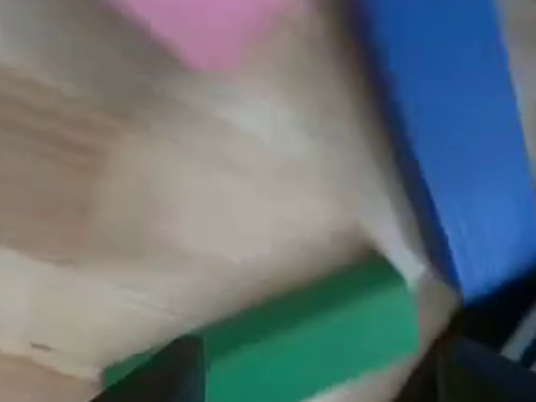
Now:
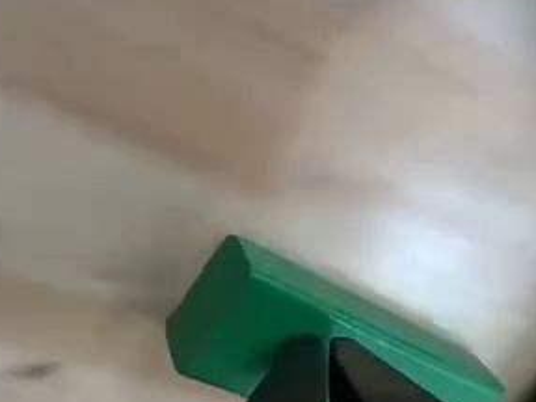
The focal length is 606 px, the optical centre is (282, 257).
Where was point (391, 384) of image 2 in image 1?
on the gripper
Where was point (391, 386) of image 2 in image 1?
on the gripper
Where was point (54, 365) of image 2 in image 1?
out of view
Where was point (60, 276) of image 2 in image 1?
out of view
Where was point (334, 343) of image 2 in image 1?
on the gripper
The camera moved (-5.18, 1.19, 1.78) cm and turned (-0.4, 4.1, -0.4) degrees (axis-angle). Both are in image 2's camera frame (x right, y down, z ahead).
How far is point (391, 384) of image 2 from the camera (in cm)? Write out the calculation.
Same point in image 1: it moves with the camera, so can't triangulate
Estimated depth: about 8.5 cm
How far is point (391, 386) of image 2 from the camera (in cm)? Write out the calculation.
Same point in image 1: it moves with the camera, so can't triangulate
Estimated depth: about 8.4 cm
